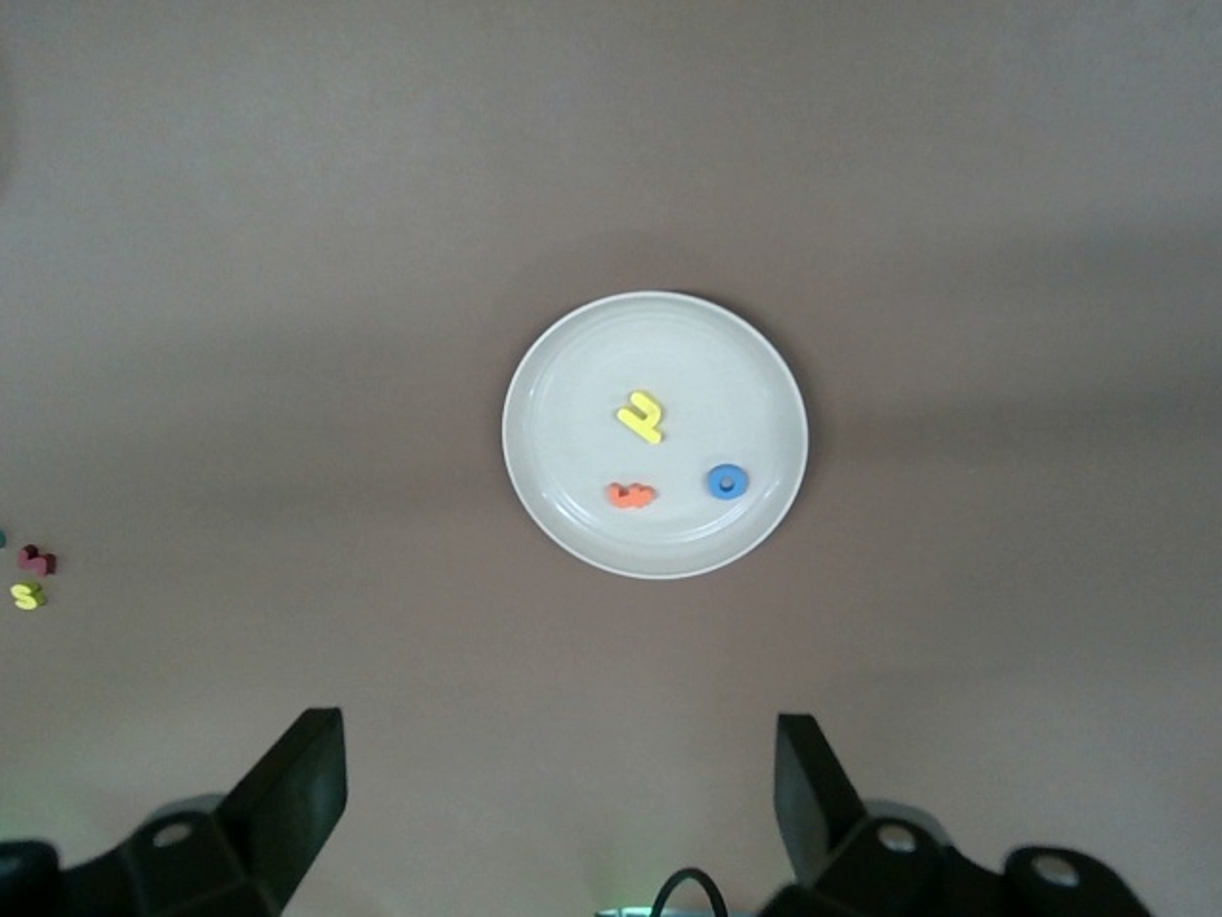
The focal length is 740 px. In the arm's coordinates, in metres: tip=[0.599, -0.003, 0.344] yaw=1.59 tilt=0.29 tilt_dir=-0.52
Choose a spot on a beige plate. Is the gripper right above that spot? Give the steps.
Beige plate: at (573, 497)
Where the gripper would land: (670, 368)
Error right in the picture ≈ -0.068 m
Error up in the picture ≈ -0.095 m
Picture right, in the arm's axes = (cos(yaw), sin(yaw)) = (cos(1.59), sin(1.59)) = (-0.019, 1.000)
Picture up, in the arm's axes = (-sin(yaw), cos(yaw)) = (-1.000, -0.019)
Move = error right × picture right + error up × picture up = -0.068 × (-0.019, 1.000) + (-0.095) × (-1.000, -0.019) = (0.096, -0.066) m
Goal = tip + move = (0.599, -0.003) + (0.096, -0.066) = (0.695, -0.069) m
Distance to move = √(0.096² + (-0.066)²) = 0.116 m
Lined up (within 0.02 m)? 0.116 ≥ 0.02, so no
